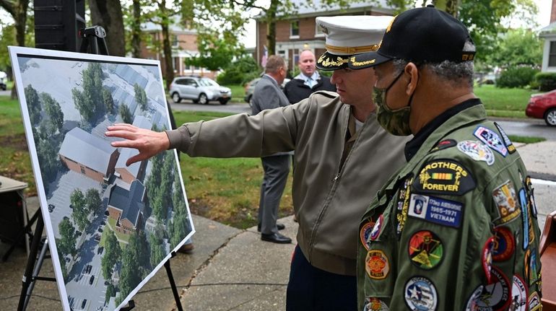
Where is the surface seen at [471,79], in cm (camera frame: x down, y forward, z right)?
(-21, 130, 52)

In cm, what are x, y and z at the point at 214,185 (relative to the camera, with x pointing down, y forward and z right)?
(45, 726, -95)

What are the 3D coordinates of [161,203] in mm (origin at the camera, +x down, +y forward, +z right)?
(264, 2629, -637)

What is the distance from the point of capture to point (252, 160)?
364 inches

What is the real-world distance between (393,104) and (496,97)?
87.3 feet

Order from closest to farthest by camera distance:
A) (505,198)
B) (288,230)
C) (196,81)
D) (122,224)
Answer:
(505,198) < (122,224) < (288,230) < (196,81)

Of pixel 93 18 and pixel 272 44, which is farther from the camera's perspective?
pixel 272 44

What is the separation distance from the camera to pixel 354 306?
218cm

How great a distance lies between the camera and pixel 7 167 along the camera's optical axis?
28.1 ft

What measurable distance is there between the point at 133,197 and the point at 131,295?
0.46 meters

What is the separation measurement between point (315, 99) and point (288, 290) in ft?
3.08

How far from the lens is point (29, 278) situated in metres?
2.16

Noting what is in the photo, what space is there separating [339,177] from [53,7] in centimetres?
232

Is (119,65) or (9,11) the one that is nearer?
(119,65)

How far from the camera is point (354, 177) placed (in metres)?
2.02

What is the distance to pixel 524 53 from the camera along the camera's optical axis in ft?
186

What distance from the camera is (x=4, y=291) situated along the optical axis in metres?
3.88

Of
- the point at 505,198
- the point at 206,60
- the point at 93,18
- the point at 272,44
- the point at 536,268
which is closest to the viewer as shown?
the point at 505,198

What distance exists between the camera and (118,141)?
7.25 ft

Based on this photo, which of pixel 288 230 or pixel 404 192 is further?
pixel 288 230

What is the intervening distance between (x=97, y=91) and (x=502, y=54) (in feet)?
213

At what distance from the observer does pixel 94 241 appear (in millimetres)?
2049

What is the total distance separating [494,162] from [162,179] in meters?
1.94
